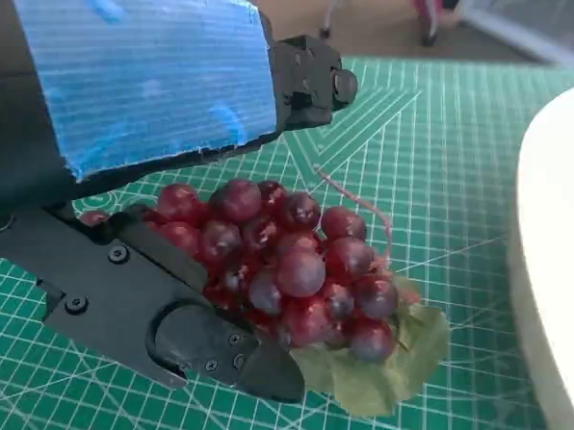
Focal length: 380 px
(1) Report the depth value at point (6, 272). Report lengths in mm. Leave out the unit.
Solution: 215
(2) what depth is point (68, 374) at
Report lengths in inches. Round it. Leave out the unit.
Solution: 7
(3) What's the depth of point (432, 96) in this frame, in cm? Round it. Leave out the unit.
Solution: 28
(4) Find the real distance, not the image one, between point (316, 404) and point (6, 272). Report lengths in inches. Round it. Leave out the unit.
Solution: 7
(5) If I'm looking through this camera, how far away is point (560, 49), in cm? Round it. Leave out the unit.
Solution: 180
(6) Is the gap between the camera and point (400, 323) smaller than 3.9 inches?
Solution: no
